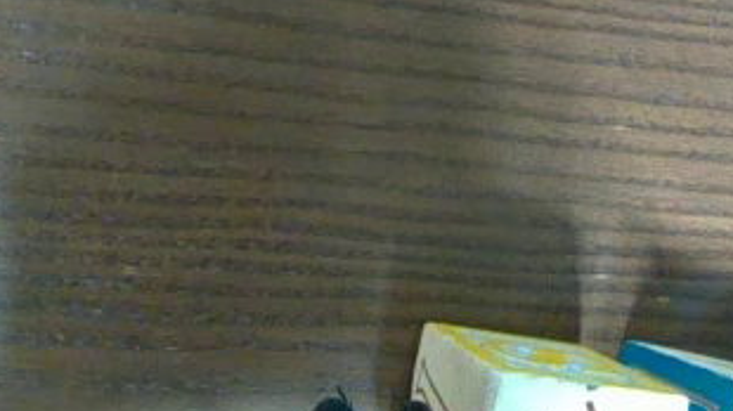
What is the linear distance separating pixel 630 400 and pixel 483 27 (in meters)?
0.063

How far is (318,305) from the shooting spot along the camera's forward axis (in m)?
0.123

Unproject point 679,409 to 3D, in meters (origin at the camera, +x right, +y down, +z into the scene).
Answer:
(0.041, 0.027, 0.102)

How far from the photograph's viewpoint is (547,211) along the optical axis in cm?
13.2

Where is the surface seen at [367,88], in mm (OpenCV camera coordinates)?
(0, -19, 122)

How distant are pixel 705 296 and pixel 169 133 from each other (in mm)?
99

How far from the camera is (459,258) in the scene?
128 mm

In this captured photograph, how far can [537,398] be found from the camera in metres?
0.098

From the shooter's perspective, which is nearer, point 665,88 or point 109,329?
point 109,329

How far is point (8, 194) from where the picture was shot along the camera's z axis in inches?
4.33

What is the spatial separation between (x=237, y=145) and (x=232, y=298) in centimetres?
2.4

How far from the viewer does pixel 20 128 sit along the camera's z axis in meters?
0.110

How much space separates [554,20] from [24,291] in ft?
0.309

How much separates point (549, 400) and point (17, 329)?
75 mm

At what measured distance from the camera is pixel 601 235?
135mm

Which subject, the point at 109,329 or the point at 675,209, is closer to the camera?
the point at 109,329

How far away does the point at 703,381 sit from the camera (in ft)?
0.375

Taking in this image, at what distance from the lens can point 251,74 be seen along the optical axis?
11.7cm

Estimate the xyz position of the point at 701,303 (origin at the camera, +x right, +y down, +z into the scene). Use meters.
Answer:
(0.061, 0.018, 0.141)

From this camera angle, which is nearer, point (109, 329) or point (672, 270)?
point (109, 329)
